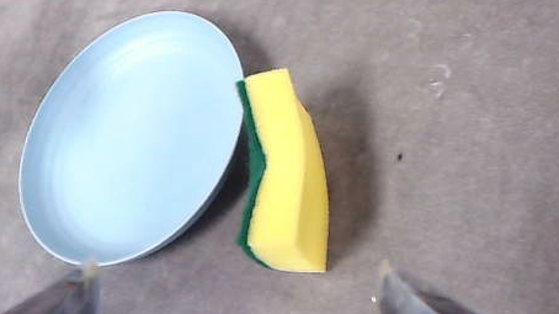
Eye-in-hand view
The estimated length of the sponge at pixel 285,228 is 11.0 centimetres.
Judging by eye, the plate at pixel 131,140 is 42.8 centimetres from the camera.
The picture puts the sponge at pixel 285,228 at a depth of 27.0 centimetres.
